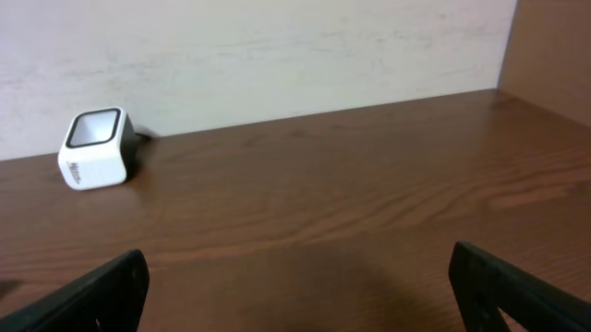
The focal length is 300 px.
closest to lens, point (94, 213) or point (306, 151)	point (94, 213)
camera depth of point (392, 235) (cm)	31.6
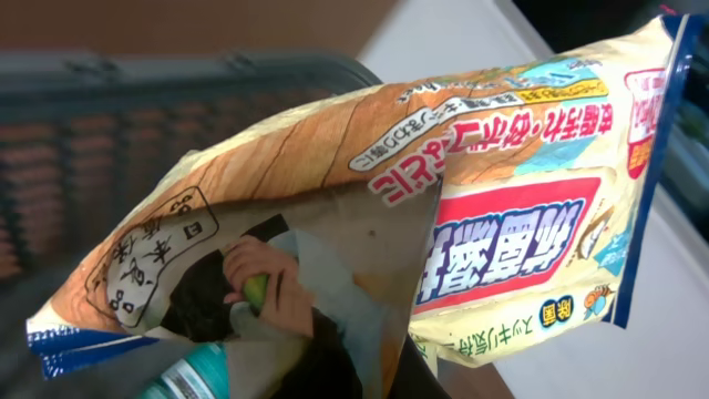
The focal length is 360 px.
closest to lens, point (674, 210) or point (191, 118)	point (191, 118)
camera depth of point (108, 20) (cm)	34.4
